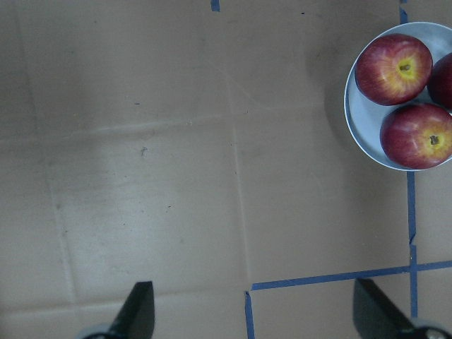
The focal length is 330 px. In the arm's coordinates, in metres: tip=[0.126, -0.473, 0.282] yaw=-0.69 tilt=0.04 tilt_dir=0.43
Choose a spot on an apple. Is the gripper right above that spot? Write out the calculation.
Apple: pixel (393, 70)
Spot straight below the gripper: (235, 198)
Offset right in the image ≈ 0.170 m
Offset up in the image ≈ 0.147 m
Image right, in the arm's axes = (cos(yaw), sin(yaw)) = (cos(-0.69), sin(-0.69)) = (0.771, -0.637)
Image up, in the arm's axes = (-sin(yaw), cos(yaw)) = (0.637, 0.771)
Move = offset right × image right + offset up × image up = 0.170 × (0.771, -0.637) + 0.147 × (0.637, 0.771) = (0.225, 0.005) m
New position = tip + move = (0.126, -0.473) + (0.225, 0.005) = (0.351, -0.468) m
Distance to move = √(0.225² + 0.005²) = 0.225 m
Lined up (within 0.02 m)? 0.225 ≥ 0.02, so no
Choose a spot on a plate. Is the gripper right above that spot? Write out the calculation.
Plate: pixel (364, 116)
Spot straight below the gripper: (235, 198)
Offset right in the image ≈ 0.168 m
Offset up in the image ≈ 0.105 m
Image right, in the arm's axes = (cos(yaw), sin(yaw)) = (cos(-0.69), sin(-0.69)) = (0.771, -0.637)
Image up, in the arm's axes = (-sin(yaw), cos(yaw)) = (0.637, 0.771)
Move = offset right × image right + offset up × image up = 0.168 × (0.771, -0.637) + 0.105 × (0.637, 0.771) = (0.196, -0.026) m
New position = tip + move = (0.126, -0.473) + (0.196, -0.026) = (0.322, -0.499) m
Distance to move = √(0.196² + (-0.026)²) = 0.198 m
Lined up (within 0.02 m)? 0.198 ≥ 0.02, so no
